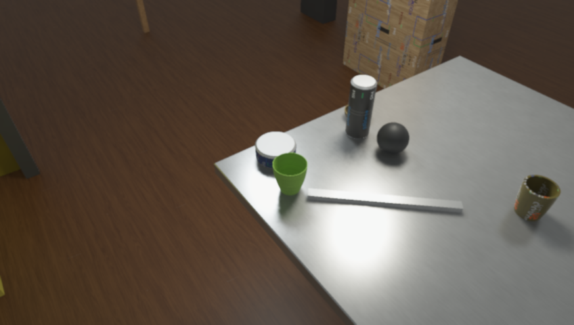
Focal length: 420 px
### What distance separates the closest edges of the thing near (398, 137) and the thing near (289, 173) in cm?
17.8 centimetres.

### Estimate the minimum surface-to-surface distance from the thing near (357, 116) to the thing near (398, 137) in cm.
2.9 centimetres.

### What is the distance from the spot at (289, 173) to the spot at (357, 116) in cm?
19.6 centimetres.

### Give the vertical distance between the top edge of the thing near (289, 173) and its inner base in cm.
5.9 centimetres.

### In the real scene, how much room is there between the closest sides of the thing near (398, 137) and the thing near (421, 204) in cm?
11.3 centimetres.

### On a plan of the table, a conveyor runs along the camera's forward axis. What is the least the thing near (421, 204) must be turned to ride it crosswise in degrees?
7°.

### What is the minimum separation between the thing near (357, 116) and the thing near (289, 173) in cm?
17.1 centimetres.

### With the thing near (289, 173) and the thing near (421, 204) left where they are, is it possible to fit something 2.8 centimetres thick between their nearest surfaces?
No.

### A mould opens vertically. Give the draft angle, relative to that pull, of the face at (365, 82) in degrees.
90°.

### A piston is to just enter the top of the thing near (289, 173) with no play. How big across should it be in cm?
6.2 centimetres.

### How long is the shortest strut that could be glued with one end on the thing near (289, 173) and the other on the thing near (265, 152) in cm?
2.6 centimetres.

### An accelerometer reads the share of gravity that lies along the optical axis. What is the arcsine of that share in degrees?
42°.

